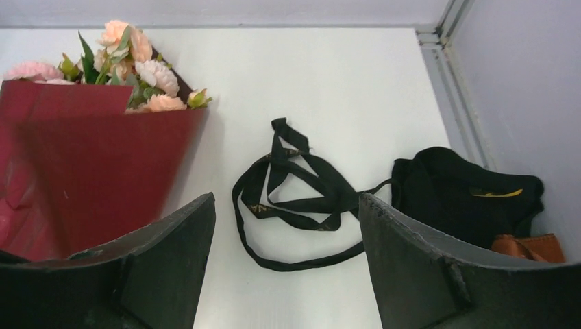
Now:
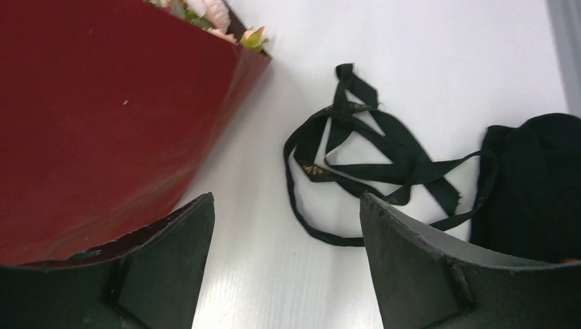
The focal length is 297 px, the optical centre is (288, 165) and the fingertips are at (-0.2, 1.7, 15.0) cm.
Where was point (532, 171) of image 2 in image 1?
[424, 191]
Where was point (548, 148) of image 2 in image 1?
[433, 173]
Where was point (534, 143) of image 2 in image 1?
[423, 171]
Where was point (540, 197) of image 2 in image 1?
[433, 210]
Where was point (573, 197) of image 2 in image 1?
[455, 208]
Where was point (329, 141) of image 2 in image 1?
[270, 183]
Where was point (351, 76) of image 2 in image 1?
[284, 127]
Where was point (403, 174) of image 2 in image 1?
[332, 204]
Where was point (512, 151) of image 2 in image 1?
[410, 177]
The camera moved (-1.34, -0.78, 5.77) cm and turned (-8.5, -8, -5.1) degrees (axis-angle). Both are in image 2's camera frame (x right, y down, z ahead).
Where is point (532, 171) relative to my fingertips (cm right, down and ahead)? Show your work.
Same point in image 1: (424, 191)
Lens distortion: small
Without the rotation = (424, 191) rotated by (8.5, 8, 5.1) degrees = (476, 162)
Parallax in x = 476 - 532 = -56 px
Pixels from centre = 476 - 288 = 188 px
Depth = (focal length · move right - pixels from centre · move ahead) / parallax = (297 · (-1.34) - 188 · 5.77) / (-56) = (-397.98 - 1084.76) / (-56) = -1482.74 / (-56) = 26.5 cm
Right of the camera ≈ 22.0 cm
Down from the camera ≈ 0.5 cm
From the fingertips = (right, down, depth) - fingertips = (22.0, 0.5, 26.5) - (-0.2, 1.7, 15.0) = (22.2, -1.2, 11.5) cm
Is that point where the fingertips would close? no
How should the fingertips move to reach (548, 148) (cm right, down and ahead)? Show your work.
Same point in image 1: (433, 173)
Lens distortion: small
Without the rotation = (433, 173) rotated by (8.5, 8, 5.1) degrees = (490, 144)
Parallax in x = 490 - 548 = -58 px
Pixels from centre = 490 - 288 = 202 px
Depth = (focal length · move right - pixels from centre · move ahead) / parallax = (297 · (-1.34) - 202 · 5.77) / (-58) = (-397.98 - 1165.54) / (-58) = -1563.52 / (-58) = 27.0 cm
Right of the camera ≈ 23.9 cm
Down from the camera ≈ -1.6 cm
From the fingertips = (right, down, depth) - fingertips = (23.9, -1.6, 27.0) - (-0.2, 1.7, 15.0) = (24.1, -3.3, 12.0) cm
Is that point where the fingertips would close? no
